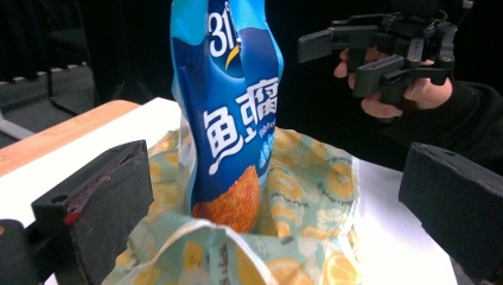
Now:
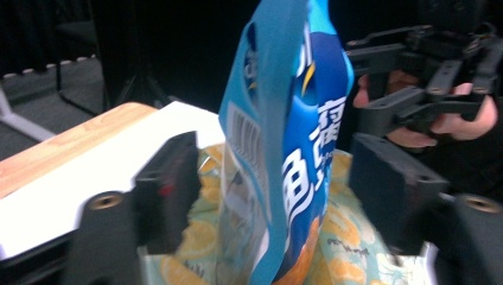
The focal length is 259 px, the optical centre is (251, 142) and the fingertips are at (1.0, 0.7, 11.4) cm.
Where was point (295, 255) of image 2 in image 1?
[226, 185]
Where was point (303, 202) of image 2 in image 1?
[232, 147]
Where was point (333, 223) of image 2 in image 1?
[280, 184]
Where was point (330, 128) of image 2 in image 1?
[267, 102]
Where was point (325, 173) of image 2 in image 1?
[266, 138]
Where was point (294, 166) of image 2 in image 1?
[222, 119]
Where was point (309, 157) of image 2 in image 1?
[236, 115]
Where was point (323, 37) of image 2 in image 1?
[255, 31]
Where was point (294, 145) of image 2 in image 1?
[220, 103]
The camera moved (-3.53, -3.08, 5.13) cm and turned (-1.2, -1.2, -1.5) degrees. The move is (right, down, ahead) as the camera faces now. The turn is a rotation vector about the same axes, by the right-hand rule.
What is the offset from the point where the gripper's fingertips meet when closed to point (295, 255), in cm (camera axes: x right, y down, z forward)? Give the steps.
In image 1: (226, 185)
Lens distortion: small
Corrected for the turn = (226, 185) rotated by (1.2, 1.2, 1.5) degrees = (230, 179)
Shift in y = 179 − 255 = -76 px
Pixels from centre = 179 − 142 = 37 px
Depth = (focal length × move down − pixels from centre × move ahead) ÷ shift = (259 × (-3.08) − 37 × 5.13) ÷ (-76) = (-797.72 − 189.81) ÷ (-76) = -987.53 ÷ (-76) = 13.0 cm
Right of the camera = (x − centre x) × depth ÷ focal length = (295 − 251) × 13.0 ÷ 259 = 2.2 cm
Down from the camera = (y − centre y) × depth ÷ focal length = (255 − 142) × 13.0 ÷ 259 = 5.7 cm
From the fingertips = (right, down, depth) − fingertips = (2.2, 5.7, 13.0) − (1.0, 0.7, 11.4) = (1.2, 5.0, 1.6) cm
Between the fingers? no
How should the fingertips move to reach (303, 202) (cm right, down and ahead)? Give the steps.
In image 1: (232, 147)
Lens distortion: small
Corrected for the turn = (232, 147) rotated by (1.2, 1.2, 1.5) degrees = (237, 141)
Shift in x = 237 − 303 = -66 px
Pixels from centre = 237 − 251 = -14 px
Depth = (focal length × move right − pixels from centre × move ahead) ÷ shift = (259 × (-3.53) − (-14) × 5.13) ÷ (-66) = (-914.27 − (-71.82)) ÷ (-66) = -842.45 ÷ (-66) = 12.8 cm
Right of the camera = (x − centre x) × depth ÷ focal length = (303 − 251) × 12.8 ÷ 259 = 2.6 cm
Down from the camera = (y − centre y) × depth ÷ focal length = (202 − 142) × 12.8 ÷ 259 = 3.0 cm
From the fingertips = (right, down, depth) − fingertips = (2.6, 3.0, 12.8) − (1.0, 0.7, 11.4) = (1.6, 2.3, 1.4) cm
Between the fingers? no
